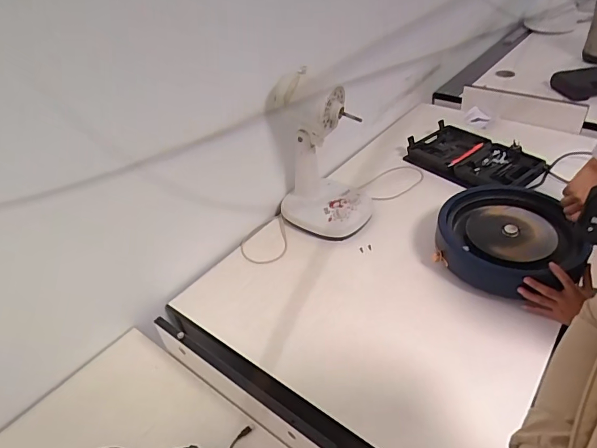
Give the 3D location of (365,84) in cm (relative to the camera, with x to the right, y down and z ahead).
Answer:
(20.0, -41.1, 123.2)

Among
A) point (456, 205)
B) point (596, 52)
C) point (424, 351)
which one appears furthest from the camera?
point (596, 52)

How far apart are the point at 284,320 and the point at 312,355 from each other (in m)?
0.10

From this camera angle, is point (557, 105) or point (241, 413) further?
point (557, 105)

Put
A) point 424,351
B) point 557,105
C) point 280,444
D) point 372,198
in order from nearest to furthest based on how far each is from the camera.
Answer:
point 280,444 → point 424,351 → point 372,198 → point 557,105

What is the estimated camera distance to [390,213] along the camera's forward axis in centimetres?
111.1

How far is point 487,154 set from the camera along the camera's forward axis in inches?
49.20

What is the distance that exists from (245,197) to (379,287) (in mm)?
486

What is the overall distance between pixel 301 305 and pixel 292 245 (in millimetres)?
220

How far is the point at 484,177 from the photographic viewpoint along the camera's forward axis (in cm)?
115.1

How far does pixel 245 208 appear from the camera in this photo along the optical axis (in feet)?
4.06

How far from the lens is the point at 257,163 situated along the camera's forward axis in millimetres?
1085

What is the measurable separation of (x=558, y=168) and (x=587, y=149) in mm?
136

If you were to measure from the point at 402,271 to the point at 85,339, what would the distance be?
707 mm

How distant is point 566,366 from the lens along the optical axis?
0.35 meters

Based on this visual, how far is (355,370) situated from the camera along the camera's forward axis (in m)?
0.77

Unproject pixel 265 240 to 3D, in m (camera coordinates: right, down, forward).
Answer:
(-0.084, 0.043, 1.092)

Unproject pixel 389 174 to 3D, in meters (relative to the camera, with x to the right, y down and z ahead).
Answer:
(0.287, -0.155, 1.305)

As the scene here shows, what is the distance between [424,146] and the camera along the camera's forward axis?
4.344 ft

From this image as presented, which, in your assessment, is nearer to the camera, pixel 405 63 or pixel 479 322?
pixel 479 322

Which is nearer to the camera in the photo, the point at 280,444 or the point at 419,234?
the point at 280,444

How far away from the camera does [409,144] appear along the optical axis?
1303 millimetres

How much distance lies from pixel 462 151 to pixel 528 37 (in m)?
1.23
